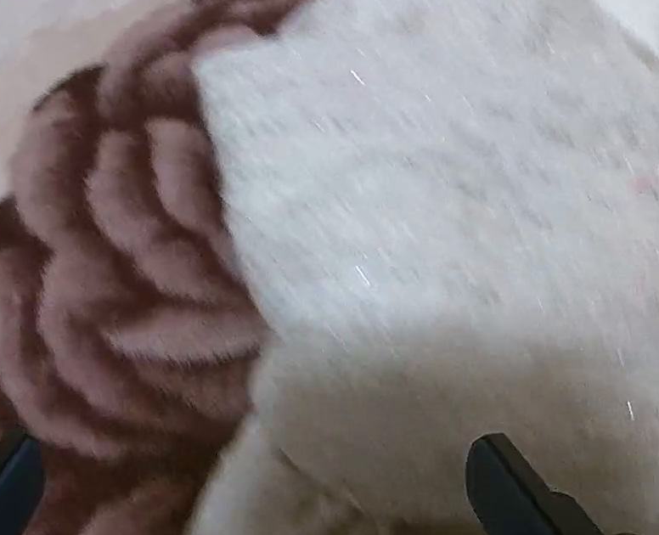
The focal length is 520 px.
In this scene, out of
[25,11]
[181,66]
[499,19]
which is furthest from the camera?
[25,11]

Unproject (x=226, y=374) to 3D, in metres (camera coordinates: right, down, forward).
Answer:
(-0.039, 0.041, 0.194)

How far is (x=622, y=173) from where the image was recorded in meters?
0.169

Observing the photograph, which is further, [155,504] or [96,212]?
[96,212]

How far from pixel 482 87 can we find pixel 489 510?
14.8 cm

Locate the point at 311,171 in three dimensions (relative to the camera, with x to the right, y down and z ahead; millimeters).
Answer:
(-6, -33, 177)

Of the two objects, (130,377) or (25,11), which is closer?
(130,377)

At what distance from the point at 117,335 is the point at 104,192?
0.077 meters

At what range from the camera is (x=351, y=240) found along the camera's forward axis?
0.166 meters

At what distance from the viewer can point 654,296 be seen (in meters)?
0.150

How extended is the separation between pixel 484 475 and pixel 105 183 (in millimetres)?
221

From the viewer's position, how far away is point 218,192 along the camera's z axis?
0.225m

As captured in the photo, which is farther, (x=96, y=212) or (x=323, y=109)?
(x=96, y=212)

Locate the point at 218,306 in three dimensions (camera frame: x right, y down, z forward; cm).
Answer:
(-4.4, 1.6, 20.5)

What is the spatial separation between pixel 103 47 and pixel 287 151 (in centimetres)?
19.0

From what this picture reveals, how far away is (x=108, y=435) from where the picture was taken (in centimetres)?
19.4

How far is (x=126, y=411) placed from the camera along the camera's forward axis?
0.196 meters

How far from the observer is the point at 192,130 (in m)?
0.242

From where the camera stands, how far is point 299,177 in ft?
0.580

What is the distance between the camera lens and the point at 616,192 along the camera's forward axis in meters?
0.166

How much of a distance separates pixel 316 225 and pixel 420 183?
38 mm

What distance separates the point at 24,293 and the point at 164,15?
0.186 metres

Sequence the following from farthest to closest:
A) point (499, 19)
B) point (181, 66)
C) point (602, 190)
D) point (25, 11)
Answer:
point (25, 11) > point (181, 66) > point (499, 19) > point (602, 190)
